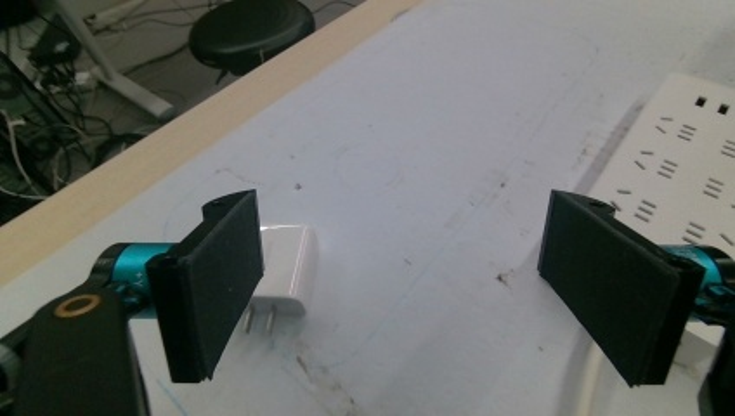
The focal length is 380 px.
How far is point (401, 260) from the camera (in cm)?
24.1
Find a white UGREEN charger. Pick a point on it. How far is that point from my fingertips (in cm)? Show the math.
Where the fingertips would meet: at (399, 233), depth: about 11.4 cm
White UGREEN charger: at (281, 297), depth: about 20.2 cm
Forward = object depth - fingertip depth = 20.2 - 11.4 = 8.8 cm
Right of the fingertips: about -5.6 cm
Down from the fingertips: about 4.0 cm
Total distance = sqrt(forward^2 + right^2 + down^2) = sqrt(8.8^2 + (-5.6)^2 + 4.0^2) = 11.2 cm
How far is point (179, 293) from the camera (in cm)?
6.7
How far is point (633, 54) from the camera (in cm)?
36.4
